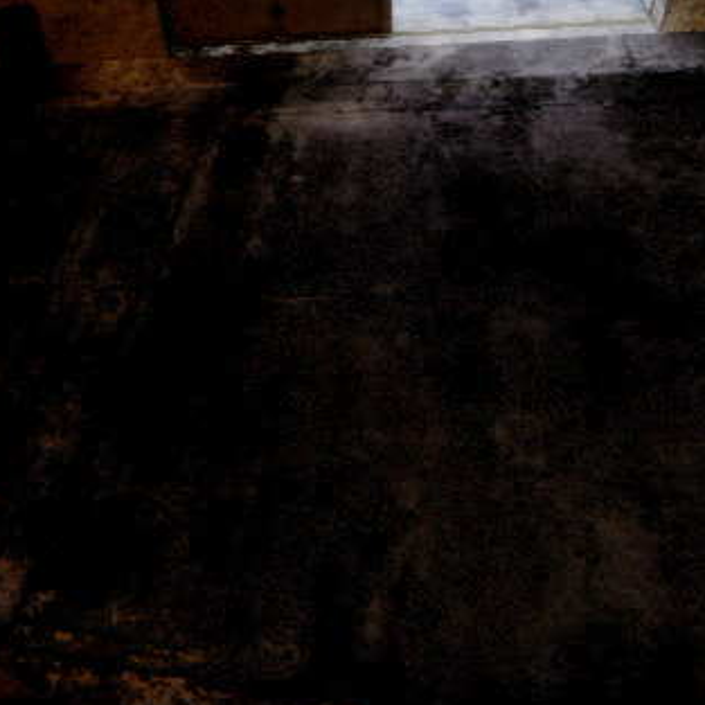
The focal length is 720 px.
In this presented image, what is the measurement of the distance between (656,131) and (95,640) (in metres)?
6.24

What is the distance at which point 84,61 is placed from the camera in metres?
8.61

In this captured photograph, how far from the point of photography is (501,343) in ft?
17.7

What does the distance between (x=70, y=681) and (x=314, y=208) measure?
4158mm

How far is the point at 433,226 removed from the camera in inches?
245

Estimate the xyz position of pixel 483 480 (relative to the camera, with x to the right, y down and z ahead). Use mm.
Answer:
(740, 743, 4711)

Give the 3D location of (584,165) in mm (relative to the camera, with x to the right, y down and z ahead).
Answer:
(1990, -1695, 6680)

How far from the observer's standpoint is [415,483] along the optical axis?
470 cm

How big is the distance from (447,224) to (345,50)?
11.0ft

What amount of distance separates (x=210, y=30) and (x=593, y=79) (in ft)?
14.7

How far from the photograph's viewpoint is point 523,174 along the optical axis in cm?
664

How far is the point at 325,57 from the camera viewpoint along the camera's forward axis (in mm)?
8261

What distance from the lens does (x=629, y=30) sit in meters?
8.20

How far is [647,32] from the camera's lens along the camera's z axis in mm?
8142

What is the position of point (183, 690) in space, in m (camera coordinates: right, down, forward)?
(-0.92, 1.76, 3.94)

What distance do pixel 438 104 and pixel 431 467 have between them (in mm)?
4247

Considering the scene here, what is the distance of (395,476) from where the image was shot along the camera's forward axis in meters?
4.73
